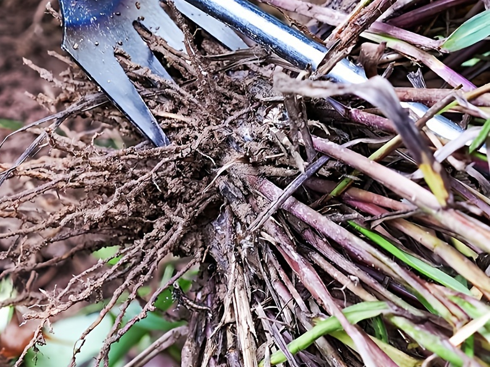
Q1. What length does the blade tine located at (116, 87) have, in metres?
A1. 0.058 metres.

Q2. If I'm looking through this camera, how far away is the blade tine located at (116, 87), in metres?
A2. 0.322 metres.

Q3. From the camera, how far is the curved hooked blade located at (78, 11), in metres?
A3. 0.328 metres.

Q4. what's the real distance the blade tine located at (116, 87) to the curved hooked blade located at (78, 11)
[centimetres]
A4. 3.8 centimetres.

